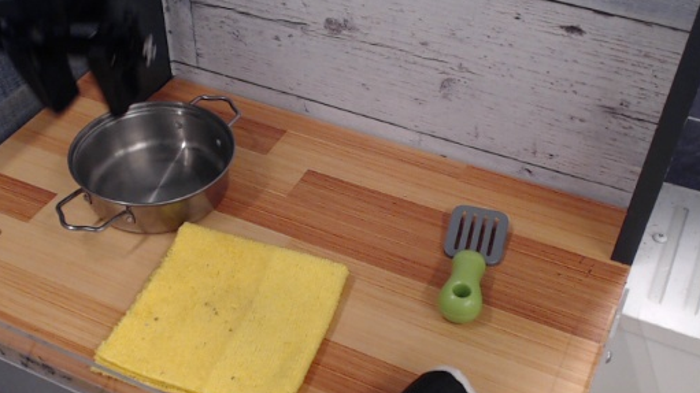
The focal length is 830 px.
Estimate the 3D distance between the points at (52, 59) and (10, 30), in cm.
3.0
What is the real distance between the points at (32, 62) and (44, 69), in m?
0.012
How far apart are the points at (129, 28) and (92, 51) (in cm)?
2.5
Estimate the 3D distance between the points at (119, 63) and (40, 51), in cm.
5.2
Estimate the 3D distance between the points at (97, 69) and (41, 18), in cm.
3.8
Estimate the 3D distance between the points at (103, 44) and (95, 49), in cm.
0.5
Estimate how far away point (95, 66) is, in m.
0.454
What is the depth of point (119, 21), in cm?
43.6
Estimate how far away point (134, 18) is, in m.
0.436
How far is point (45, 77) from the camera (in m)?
0.485
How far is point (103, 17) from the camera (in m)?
0.441
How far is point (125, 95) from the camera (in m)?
0.485
